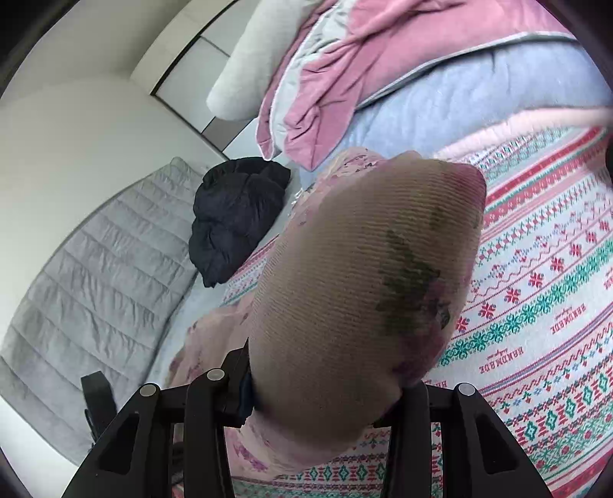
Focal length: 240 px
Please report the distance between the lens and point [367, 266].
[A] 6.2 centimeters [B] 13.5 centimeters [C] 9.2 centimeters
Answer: [A]
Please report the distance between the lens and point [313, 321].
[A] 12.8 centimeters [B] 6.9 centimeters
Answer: [B]
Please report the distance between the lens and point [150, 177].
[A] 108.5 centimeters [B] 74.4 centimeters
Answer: [A]
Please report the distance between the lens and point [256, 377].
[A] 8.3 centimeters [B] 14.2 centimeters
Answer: [A]
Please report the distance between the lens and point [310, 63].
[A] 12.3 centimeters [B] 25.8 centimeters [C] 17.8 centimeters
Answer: [B]
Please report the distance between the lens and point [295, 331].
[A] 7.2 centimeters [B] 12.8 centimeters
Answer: [A]
